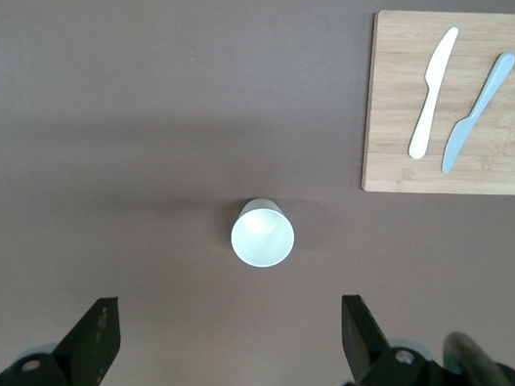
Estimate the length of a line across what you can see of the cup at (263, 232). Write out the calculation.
Actual span ≈ 8.3 cm
Opposite edges: (239, 257), (282, 214)
Span in the image = √((282 - 239)² + (257 - 214)²) = 61 px
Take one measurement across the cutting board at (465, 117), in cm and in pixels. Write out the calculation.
Actual span ≈ 24.2 cm
Opposite edges: (463, 192), (468, 12)
Span in the image = √((468 - 463)² + (192 - 12)²) = 180 px
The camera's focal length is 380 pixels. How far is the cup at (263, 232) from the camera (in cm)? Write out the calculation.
Depth = focal length × actual span / span in the image = 380 × 8.3 / 61 = 51.7 cm
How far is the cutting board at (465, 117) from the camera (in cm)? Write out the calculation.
Depth = focal length × actual span / span in the image = 380 × 24.2 / 180 = 51.1 cm
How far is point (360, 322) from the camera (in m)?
0.12
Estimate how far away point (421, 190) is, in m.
0.53
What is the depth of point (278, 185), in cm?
53.7
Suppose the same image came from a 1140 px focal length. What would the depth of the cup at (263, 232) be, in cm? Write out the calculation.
Depth = focal length × actual span / span in the image = 1140 × 8.3 / 61 = 155.1 cm
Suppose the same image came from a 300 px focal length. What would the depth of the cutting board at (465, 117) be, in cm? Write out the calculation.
Depth = focal length × actual span / span in the image = 300 × 24.2 / 180 = 40.3 cm
